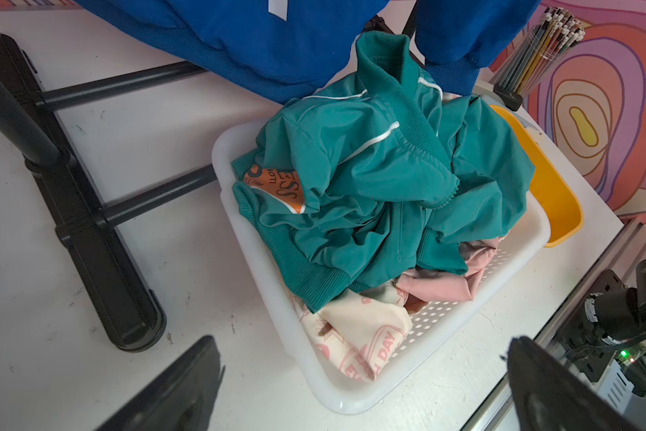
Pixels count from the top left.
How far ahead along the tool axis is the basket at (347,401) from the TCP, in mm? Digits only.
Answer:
62
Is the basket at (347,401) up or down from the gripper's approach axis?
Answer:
down
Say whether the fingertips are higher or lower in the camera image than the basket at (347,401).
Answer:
higher
